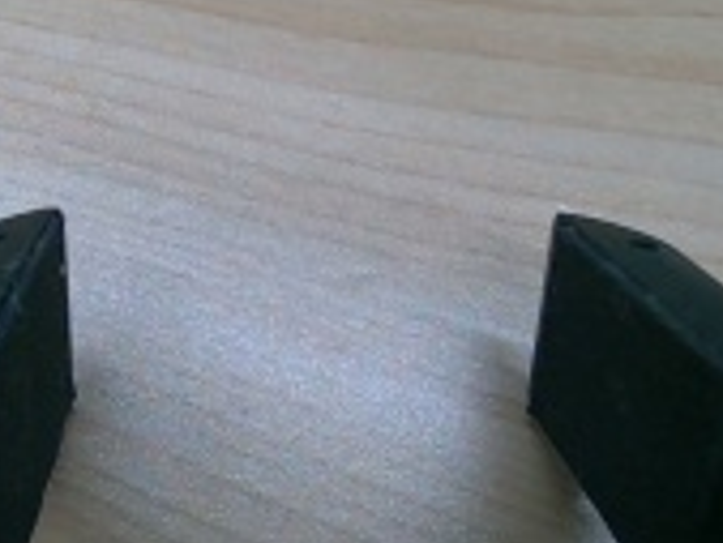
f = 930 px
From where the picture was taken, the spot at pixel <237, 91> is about 13.5 cm away.
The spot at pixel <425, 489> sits 11.2 cm from the camera.
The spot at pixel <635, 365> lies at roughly 8.1 cm from the camera.
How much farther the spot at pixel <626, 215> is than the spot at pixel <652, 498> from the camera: 5.6 cm.
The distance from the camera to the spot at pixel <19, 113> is 12.8 cm.
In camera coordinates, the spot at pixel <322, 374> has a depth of 11.7 cm.
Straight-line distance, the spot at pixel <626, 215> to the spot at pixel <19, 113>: 8.7 cm.
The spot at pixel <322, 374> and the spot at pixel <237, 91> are 4.5 cm apart.
